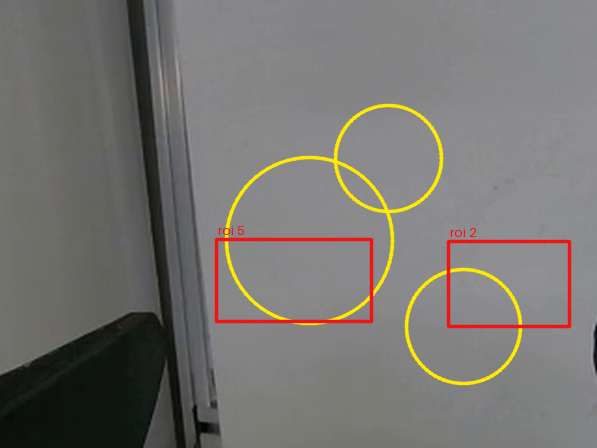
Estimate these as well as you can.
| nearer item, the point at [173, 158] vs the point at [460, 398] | the point at [460, 398] |
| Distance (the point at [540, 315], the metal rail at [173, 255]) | 280 mm |
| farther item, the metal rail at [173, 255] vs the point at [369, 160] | the metal rail at [173, 255] |
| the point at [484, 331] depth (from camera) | 388 mm |
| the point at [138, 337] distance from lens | 145 mm |
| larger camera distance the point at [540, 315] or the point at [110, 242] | the point at [110, 242] |
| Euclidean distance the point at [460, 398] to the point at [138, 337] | 291 mm |
